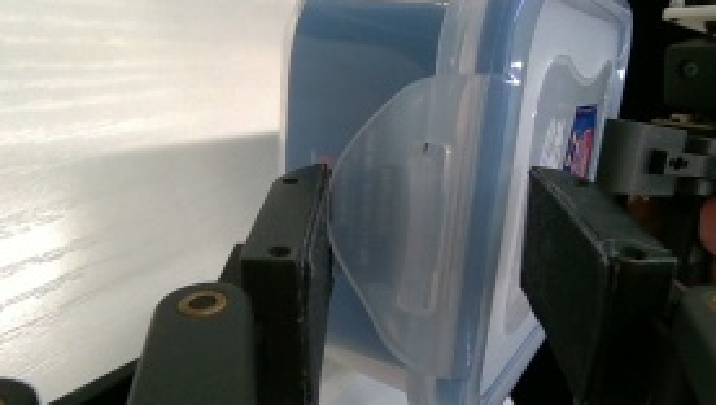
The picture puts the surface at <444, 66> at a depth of 3.9 inches.
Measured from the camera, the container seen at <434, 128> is 3.9 inches away.
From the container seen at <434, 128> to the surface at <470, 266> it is 1.0 inches.
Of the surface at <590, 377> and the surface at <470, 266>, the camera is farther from the surface at <470, 266>.
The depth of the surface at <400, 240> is 4.3 inches.
